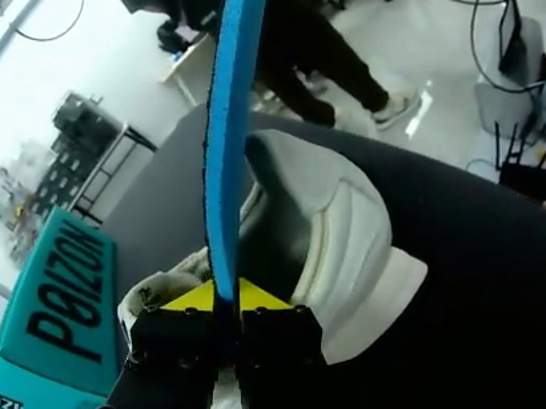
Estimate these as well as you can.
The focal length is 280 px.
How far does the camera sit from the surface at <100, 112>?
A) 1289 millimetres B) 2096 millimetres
B)
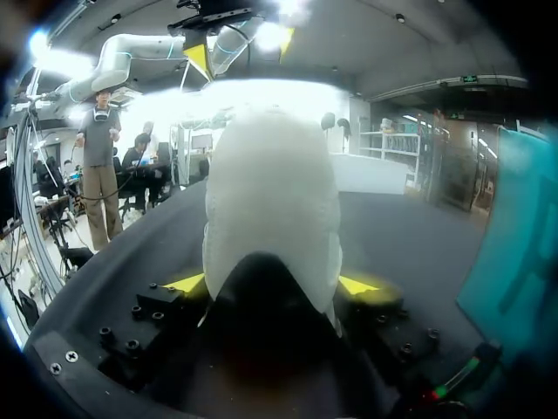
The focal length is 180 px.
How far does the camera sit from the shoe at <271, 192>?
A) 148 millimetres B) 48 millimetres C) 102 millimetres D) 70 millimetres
D)
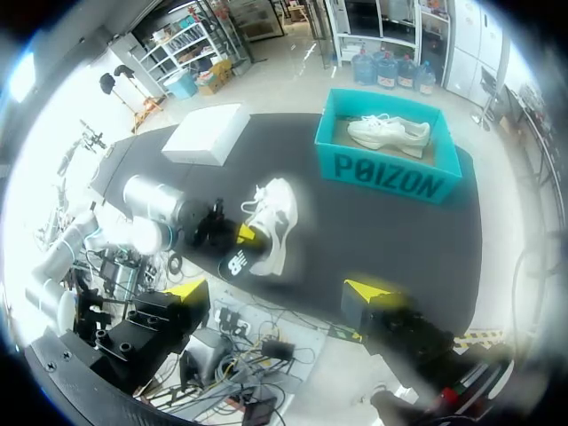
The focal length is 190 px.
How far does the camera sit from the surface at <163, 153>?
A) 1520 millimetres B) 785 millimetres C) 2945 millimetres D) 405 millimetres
B)
